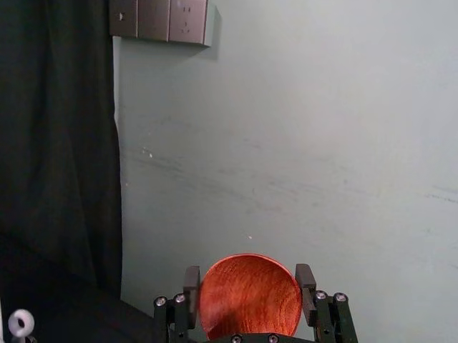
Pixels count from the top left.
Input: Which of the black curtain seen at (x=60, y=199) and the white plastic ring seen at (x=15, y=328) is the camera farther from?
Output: It would be the black curtain.
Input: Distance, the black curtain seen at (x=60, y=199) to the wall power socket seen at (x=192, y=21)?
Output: About 58.0 cm apart.
